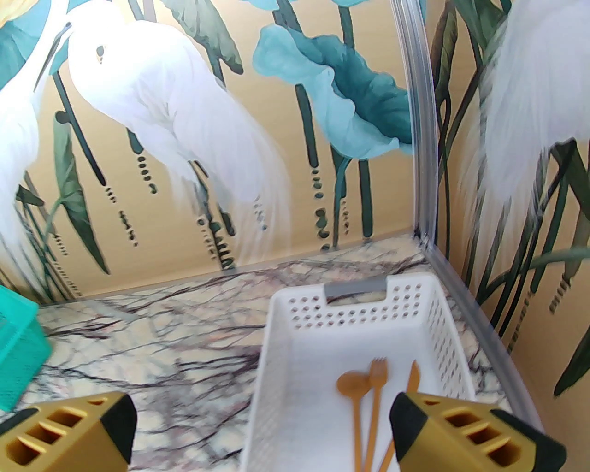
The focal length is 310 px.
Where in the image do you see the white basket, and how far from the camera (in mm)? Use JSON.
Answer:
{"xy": [351, 301], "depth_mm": 380}

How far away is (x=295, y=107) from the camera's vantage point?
0.460 metres

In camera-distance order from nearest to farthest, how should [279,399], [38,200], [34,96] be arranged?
1. [279,399]
2. [34,96]
3. [38,200]

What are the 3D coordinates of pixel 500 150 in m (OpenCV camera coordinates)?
(0.300, -0.114, 0.292)

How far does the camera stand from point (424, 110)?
43.8 cm

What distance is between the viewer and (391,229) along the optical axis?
58.4 cm

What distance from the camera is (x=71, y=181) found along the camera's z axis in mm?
497

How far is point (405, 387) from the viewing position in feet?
0.997

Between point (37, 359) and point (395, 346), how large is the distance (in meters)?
0.619

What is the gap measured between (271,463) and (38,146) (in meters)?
0.641

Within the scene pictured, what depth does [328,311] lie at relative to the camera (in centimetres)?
38.5

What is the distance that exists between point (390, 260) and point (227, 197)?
0.304m

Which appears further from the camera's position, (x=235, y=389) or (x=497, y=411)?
(x=235, y=389)

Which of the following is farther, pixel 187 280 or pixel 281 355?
pixel 187 280

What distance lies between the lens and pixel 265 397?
0.282 m

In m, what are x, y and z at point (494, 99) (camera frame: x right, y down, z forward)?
(0.285, -0.173, 0.268)

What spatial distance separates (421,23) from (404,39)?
0.046 m

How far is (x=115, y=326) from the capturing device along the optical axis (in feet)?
1.696
